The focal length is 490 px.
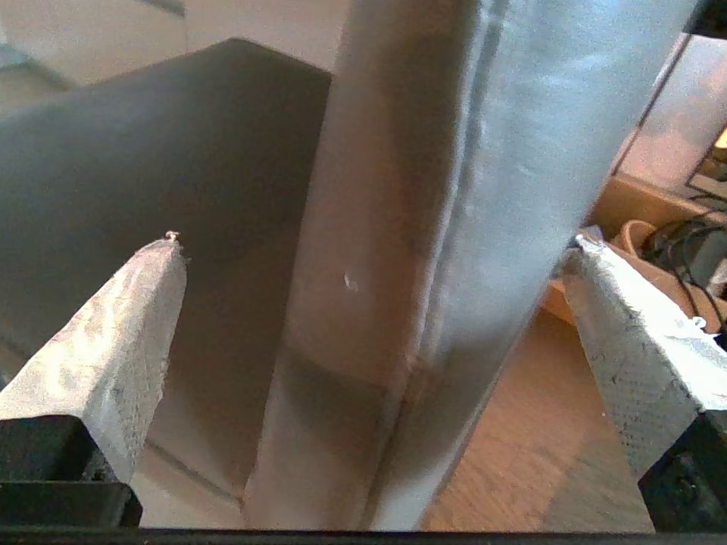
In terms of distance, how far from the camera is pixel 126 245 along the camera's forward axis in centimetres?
28.2

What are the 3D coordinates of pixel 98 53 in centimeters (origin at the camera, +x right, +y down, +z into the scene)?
(-67.0, -55.4, 119.3)

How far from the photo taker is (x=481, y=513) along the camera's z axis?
0.768m

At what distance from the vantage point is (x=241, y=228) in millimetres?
309

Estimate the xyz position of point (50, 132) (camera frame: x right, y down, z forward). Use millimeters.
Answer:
(-238, -107, 357)

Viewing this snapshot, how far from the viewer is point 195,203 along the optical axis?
0.321m

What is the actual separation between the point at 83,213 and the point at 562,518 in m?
0.815

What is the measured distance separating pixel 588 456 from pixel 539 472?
0.110 metres

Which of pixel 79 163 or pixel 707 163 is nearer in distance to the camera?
pixel 79 163

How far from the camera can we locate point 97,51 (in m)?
1.198

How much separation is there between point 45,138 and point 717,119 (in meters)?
1.121

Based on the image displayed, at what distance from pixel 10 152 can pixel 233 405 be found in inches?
10.51

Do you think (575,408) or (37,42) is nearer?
(575,408)

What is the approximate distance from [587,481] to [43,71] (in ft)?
5.754

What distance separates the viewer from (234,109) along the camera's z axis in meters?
0.430

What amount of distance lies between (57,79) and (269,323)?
154.2 centimetres

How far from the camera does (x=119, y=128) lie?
1.232 ft

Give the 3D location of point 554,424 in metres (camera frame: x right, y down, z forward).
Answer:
(0.353, 0.283, 0.928)

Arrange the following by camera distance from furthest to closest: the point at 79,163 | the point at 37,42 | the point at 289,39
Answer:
the point at 37,42 → the point at 289,39 → the point at 79,163

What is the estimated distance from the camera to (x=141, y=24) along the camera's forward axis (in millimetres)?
1042

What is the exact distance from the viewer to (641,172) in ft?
3.589

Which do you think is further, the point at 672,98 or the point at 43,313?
the point at 672,98

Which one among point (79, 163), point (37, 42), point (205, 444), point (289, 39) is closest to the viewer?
point (205, 444)
